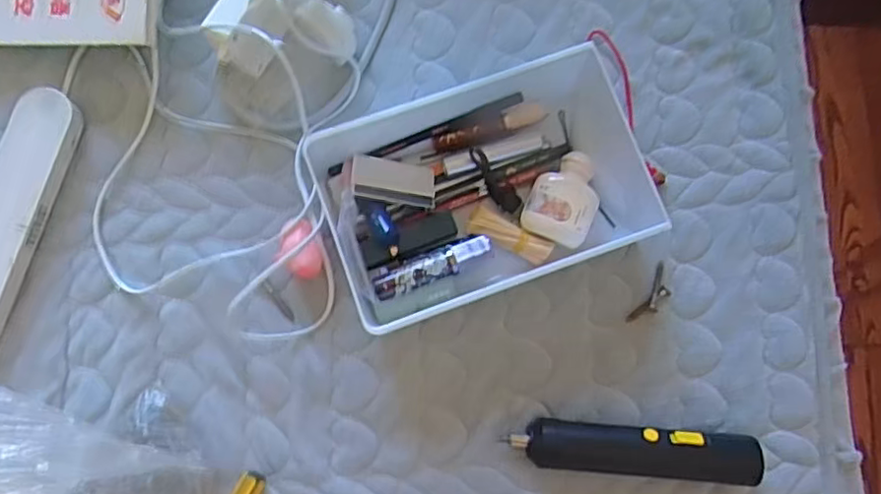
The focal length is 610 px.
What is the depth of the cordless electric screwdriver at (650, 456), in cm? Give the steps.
Edge pixels: (506, 439), (765, 461)
Actual size across the view ≈ 18.9 cm
Size in the image = sqrt((765 - 506)^2 + (461 - 439)^2) = 260 px
Distance from the camera = focal length * actual size / size in the image = 610 * 18.9 / 260 = 44.3 cm
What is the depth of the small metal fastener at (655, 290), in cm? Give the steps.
Edge pixels: (663, 261), (627, 322)
Actual size across the view ≈ 5.5 cm
Size in the image = sqrt((663 - 627)^2 + (322 - 261)^2) = 71 px
Distance from the camera = focal length * actual size / size in the image = 610 * 5.5 / 71 = 47.3 cm
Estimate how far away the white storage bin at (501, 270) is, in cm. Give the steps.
Edge pixels: (332, 242), (633, 131)
Actual size across the view ≈ 23.6 cm
Size in the image = sqrt((633 - 332)^2 + (242 - 131)^2) = 321 px
Distance from the camera = focal length * actual size / size in the image = 610 * 23.6 / 321 = 44.8 cm
